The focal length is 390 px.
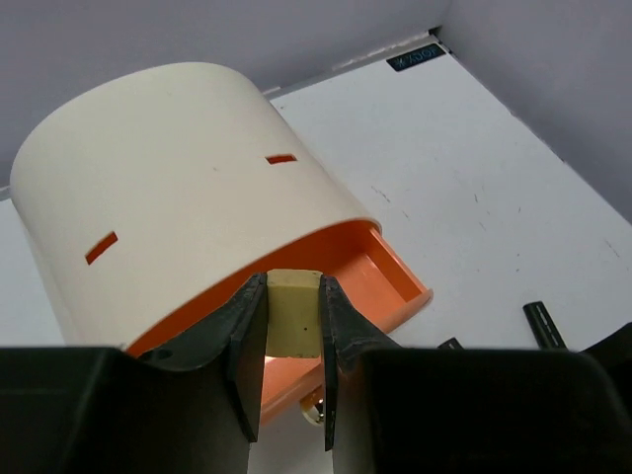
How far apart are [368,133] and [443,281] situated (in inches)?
9.54

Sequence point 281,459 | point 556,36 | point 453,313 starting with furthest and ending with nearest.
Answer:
point 556,36 → point 453,313 → point 281,459

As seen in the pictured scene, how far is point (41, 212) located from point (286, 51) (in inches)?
17.62

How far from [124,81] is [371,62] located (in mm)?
497

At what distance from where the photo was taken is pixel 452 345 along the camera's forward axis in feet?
1.402

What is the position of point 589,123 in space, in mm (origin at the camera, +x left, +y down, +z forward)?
(-410, -171, 561)

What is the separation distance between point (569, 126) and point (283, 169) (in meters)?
0.559

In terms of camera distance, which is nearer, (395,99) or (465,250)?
(465,250)

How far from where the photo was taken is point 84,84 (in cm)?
45.6

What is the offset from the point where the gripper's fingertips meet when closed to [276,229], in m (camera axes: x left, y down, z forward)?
(0.011, -0.023, 0.054)

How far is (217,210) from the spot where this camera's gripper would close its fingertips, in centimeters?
7.8

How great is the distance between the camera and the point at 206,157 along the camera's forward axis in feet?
0.736

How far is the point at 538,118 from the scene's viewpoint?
612 mm

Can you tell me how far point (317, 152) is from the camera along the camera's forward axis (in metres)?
0.549

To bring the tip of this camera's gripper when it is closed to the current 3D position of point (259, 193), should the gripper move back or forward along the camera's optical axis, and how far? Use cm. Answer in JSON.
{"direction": "forward", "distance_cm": 6.6}

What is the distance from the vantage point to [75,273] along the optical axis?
21.4cm

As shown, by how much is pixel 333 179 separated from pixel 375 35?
48.7cm

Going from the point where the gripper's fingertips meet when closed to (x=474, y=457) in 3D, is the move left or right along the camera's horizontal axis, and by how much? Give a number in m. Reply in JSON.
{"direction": "right", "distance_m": 0.018}

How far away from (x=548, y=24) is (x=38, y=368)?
71.3 centimetres

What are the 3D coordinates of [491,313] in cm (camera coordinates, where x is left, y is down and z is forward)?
(-21.6, 8.6, 45.7)

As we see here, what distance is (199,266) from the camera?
0.192 metres

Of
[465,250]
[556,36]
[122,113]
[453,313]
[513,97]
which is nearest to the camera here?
[122,113]

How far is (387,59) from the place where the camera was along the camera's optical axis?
2.130 ft

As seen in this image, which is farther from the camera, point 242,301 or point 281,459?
point 281,459

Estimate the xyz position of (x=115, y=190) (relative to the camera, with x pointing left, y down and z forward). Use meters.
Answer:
(0.108, -0.028, 0.215)

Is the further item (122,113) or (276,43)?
(276,43)

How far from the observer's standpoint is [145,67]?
18.89 inches
